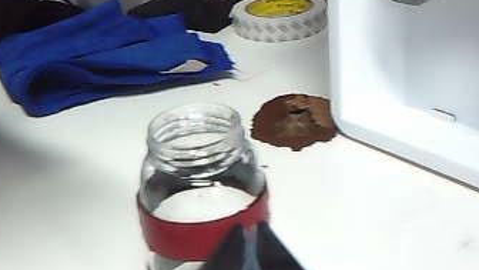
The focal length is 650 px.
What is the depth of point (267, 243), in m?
0.092
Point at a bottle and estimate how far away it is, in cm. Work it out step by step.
Position in the image: (203, 179)
Edges: (140, 213), (267, 193)
Size in pixels = sqrt((267 - 140)^2 + (213 - 193)^2) = 129 px
Real size ≈ 6.1 cm
Depth = focal length * real size / size in pixels = 650 * 6.1 / 129 = 30.7 cm
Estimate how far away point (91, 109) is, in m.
0.633
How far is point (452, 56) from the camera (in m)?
0.480
